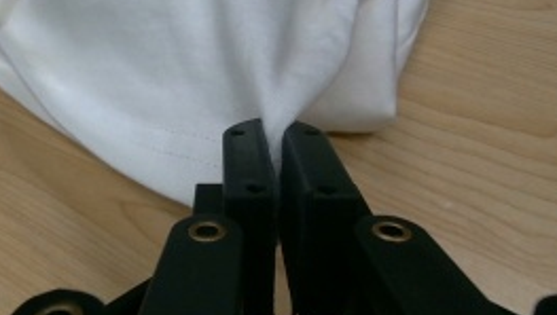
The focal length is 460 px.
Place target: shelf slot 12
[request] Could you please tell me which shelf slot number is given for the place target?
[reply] Slot 12
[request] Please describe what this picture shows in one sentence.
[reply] A black two-fingered gripper is pinching a piece of white fabric that lies on a light wood-grain surface.
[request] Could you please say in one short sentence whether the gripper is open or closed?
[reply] The gripper is closed on the white fabric.
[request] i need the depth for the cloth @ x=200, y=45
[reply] 14.2 cm
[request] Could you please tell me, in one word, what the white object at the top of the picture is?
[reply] Cloth
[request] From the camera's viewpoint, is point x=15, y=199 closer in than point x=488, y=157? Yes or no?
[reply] yes
